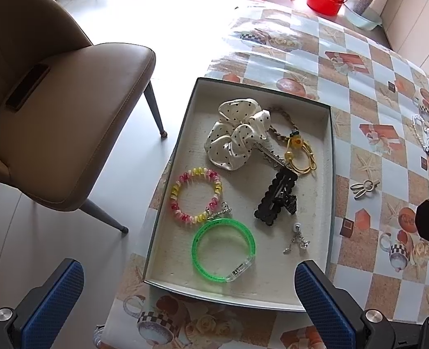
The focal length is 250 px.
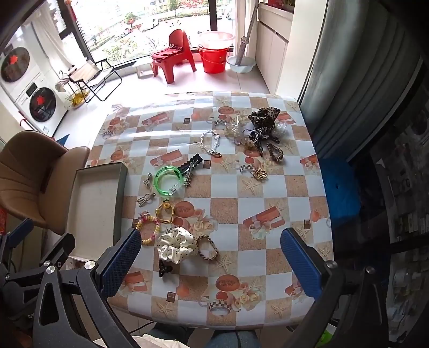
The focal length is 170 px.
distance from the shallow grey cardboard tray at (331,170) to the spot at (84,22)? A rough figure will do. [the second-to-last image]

179 cm.

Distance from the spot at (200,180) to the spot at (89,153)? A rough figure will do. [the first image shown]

29 cm.

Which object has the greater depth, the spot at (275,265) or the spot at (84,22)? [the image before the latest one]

The spot at (84,22).

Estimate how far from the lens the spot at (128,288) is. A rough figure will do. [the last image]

31 cm.

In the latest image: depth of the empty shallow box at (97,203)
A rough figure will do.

41 cm.

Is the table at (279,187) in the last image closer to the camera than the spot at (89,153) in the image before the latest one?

Yes.

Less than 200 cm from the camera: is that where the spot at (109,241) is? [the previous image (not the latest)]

Yes.

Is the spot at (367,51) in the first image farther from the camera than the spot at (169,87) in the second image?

No.

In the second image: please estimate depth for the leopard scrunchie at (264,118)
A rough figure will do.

44 cm.

